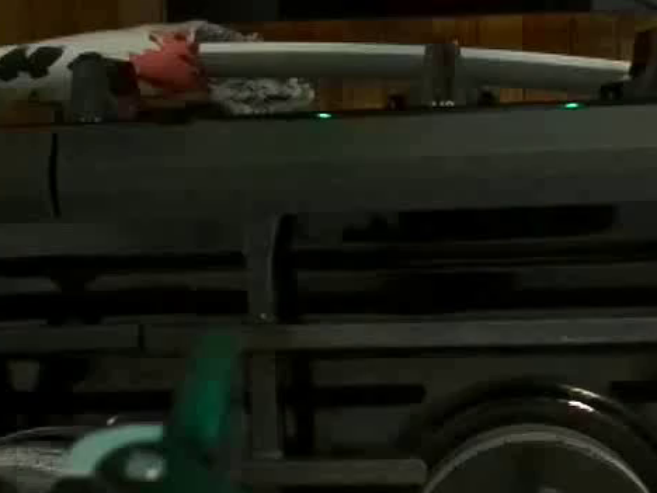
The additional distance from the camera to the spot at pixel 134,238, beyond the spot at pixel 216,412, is 25.6cm.
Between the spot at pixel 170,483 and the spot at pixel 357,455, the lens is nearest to the spot at pixel 170,483.
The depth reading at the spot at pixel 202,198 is 36.9cm.
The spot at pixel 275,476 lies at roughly 38.1cm from the camera.
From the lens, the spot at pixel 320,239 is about 39.5cm away.
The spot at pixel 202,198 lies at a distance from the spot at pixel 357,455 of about 11.4cm.
